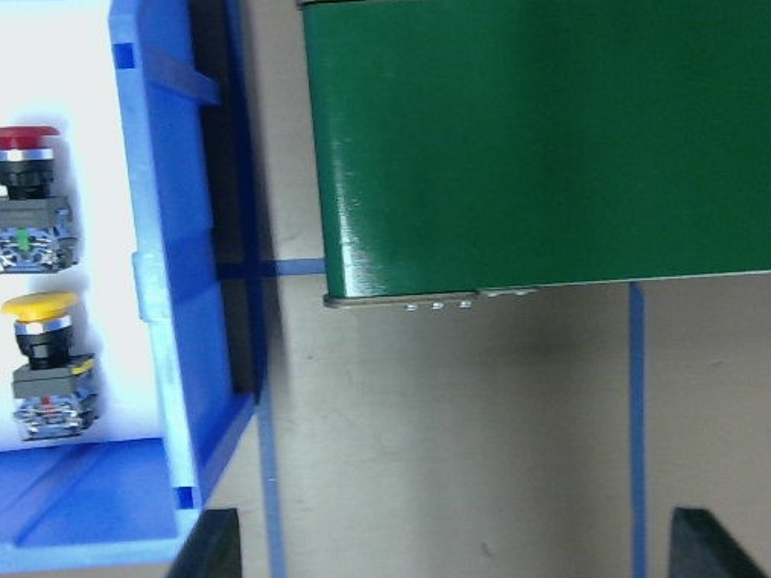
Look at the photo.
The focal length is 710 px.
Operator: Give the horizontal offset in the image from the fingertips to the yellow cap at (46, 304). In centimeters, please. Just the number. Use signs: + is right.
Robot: -20.9
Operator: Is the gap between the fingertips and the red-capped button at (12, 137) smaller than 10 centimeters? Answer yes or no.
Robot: no
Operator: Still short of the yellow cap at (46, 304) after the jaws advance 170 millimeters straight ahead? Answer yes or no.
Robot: yes
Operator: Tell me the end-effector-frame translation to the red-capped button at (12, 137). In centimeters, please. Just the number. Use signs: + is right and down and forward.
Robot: -21.4, -10.1, 20.9
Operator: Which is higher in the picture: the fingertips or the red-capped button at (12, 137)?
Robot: the red-capped button at (12, 137)
